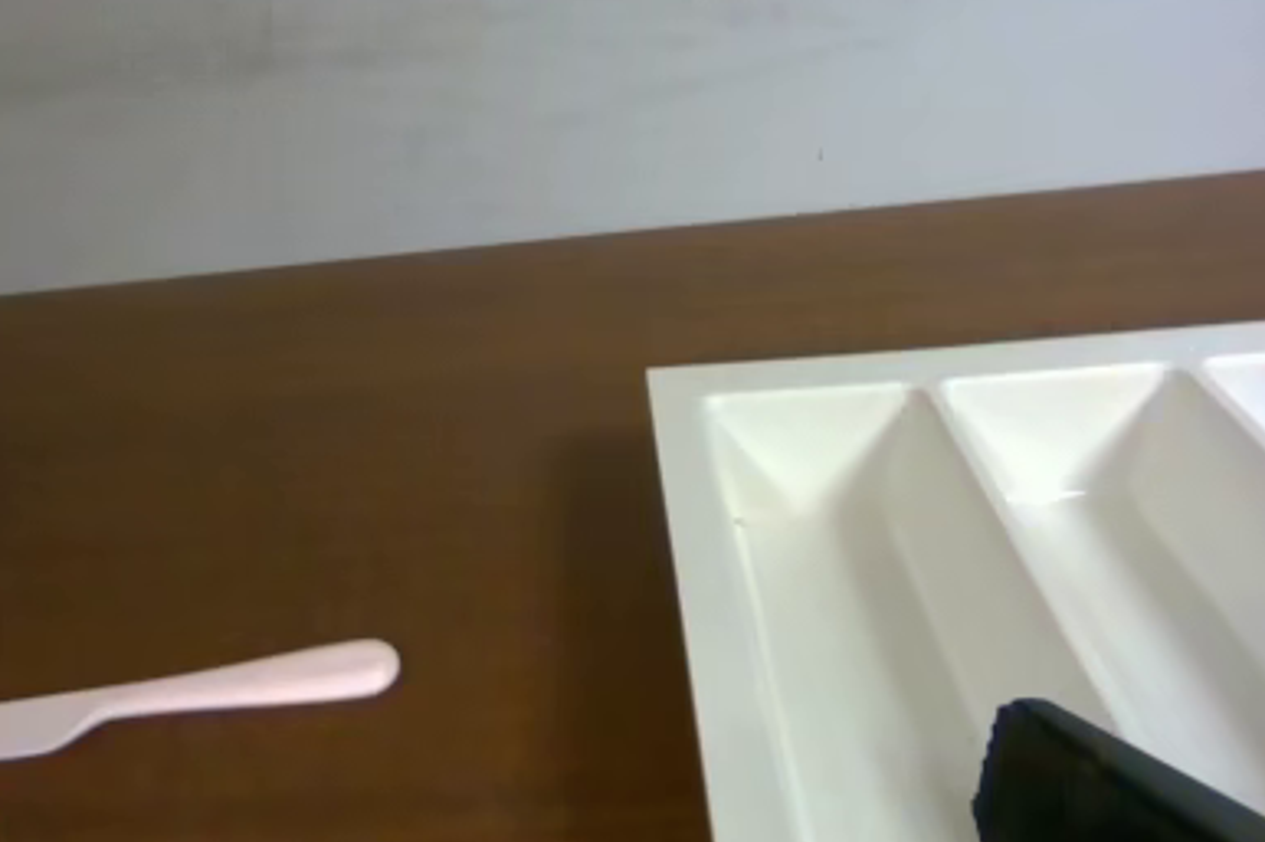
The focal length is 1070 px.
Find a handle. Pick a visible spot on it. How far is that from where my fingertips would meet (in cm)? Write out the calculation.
Where the fingertips would meet: at (475, 762), depth ~ 9.5 cm
Handle: at (339, 673), depth ~ 33.1 cm
Ahead = object depth - fingertip depth = 33.1 - 9.5 = 23.6 cm
Right of the fingertips ~ -4.5 cm
Down from the fingertips ~ 5.6 cm
Distance = sqrt(ahead**2 + right**2 + down**2) = sqrt(23.6**2 + (-4.5)**2 + 5.6**2) = 24.7 cm
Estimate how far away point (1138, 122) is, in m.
0.57
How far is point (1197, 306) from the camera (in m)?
0.46
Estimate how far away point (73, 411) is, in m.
0.50
